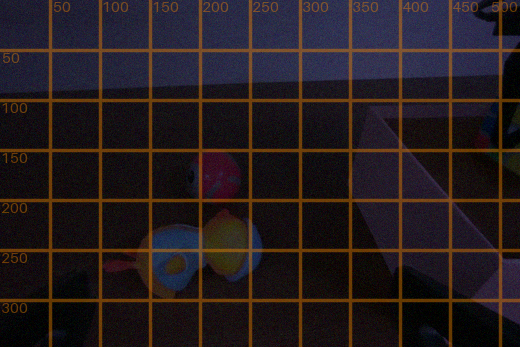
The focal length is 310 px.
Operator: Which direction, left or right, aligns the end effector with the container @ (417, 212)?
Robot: right
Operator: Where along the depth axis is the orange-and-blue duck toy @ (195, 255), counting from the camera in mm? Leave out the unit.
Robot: 241
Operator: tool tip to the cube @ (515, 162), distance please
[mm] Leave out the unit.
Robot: 324
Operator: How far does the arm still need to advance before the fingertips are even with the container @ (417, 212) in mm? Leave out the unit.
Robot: 131
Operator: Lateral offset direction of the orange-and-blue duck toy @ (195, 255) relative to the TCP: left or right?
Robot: left
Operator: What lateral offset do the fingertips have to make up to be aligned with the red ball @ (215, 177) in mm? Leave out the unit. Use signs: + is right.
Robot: -29
